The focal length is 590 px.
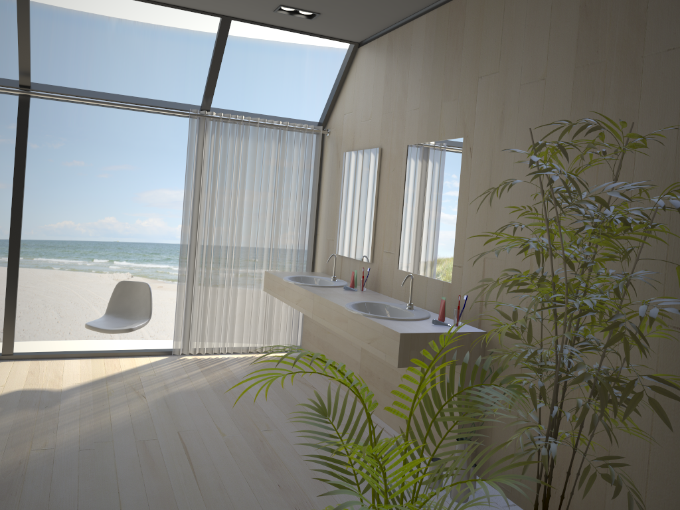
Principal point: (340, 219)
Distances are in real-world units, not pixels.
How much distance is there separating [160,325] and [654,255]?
1407cm

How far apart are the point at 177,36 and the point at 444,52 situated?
12447 mm

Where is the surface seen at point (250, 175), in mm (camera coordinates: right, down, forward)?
(-789, -386, 5153)

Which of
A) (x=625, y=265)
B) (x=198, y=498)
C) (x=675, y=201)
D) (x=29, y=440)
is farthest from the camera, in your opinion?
(x=29, y=440)

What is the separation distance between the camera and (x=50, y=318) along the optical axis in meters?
14.0

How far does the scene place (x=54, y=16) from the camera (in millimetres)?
13665

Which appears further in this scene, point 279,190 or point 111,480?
point 279,190

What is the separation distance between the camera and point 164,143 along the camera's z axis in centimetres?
1469

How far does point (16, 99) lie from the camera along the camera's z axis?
44.0ft

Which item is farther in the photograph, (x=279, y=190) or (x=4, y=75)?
(x=4, y=75)

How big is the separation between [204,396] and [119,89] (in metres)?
12.0

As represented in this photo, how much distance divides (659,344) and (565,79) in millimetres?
1252

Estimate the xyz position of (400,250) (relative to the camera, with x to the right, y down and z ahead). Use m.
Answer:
(0.42, 0.21, 4.08)

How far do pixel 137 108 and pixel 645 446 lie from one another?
413cm

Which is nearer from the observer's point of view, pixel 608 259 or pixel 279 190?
pixel 608 259

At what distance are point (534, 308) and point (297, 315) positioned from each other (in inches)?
145

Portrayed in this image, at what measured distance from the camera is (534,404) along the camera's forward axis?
185cm

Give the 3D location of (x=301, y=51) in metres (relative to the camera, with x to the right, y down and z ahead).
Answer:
(-1.01, -4.37, 15.28)

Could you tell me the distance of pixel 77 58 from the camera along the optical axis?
13.9 m

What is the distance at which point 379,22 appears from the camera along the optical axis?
4.31 meters

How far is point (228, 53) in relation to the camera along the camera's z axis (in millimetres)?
14984

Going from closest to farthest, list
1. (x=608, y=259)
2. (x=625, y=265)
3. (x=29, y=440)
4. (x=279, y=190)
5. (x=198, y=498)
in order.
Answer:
(x=608, y=259) → (x=625, y=265) → (x=198, y=498) → (x=29, y=440) → (x=279, y=190)

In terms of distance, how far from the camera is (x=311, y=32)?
4688 mm
